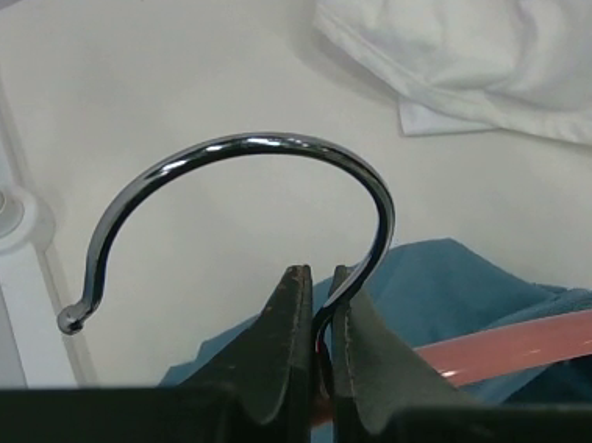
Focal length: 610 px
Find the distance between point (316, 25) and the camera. 494 millimeters
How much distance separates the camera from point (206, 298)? 435 millimeters
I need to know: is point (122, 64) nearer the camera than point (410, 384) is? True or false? false
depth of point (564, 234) 428 millimeters
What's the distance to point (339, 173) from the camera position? 472 millimeters
